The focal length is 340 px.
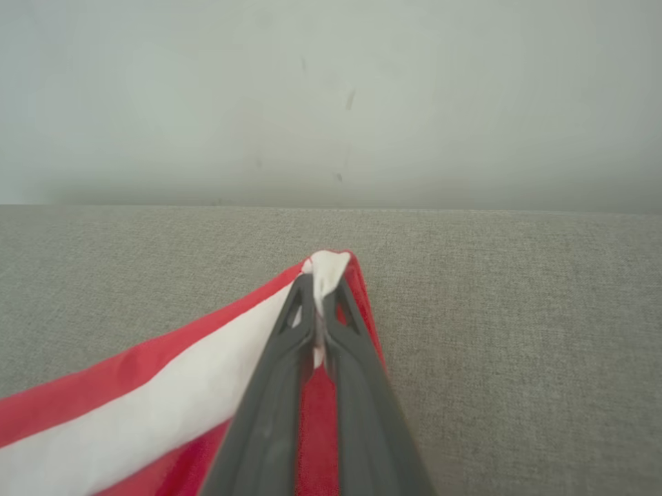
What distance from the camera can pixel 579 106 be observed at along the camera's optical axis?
260 mm

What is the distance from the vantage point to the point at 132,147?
41.8 cm

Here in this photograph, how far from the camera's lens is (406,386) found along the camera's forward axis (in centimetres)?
13.0

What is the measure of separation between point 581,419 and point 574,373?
0.054 feet

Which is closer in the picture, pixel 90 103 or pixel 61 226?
pixel 61 226

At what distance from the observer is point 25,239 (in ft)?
0.887

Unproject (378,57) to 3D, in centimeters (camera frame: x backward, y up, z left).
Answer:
(-27.2, 14.8, -3.7)

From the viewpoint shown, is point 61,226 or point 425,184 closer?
point 61,226

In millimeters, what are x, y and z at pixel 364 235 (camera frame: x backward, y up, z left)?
(-190, 7, -19)

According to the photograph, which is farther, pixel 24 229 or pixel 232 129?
pixel 232 129

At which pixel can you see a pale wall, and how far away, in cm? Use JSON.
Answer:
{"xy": [332, 90], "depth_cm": 30.2}

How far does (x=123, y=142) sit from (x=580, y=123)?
47.5 centimetres

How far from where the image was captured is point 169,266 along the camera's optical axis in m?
0.208

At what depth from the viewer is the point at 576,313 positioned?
13.4 cm

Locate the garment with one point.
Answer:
(97, 426)

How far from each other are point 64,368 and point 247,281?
0.354 feet

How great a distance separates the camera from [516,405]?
11.7 cm

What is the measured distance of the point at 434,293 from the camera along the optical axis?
15.5cm

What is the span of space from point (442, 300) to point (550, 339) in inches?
1.74
